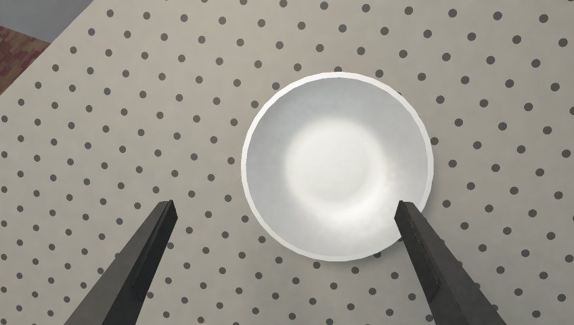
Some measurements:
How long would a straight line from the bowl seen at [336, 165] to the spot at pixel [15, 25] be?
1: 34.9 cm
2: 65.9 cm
2
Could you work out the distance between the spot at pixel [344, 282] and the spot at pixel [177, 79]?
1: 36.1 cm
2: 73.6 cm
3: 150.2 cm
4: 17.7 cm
4
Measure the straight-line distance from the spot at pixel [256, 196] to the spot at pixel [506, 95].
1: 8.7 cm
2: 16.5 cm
2
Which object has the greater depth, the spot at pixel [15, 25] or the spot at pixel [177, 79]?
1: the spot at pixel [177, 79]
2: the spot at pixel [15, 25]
2
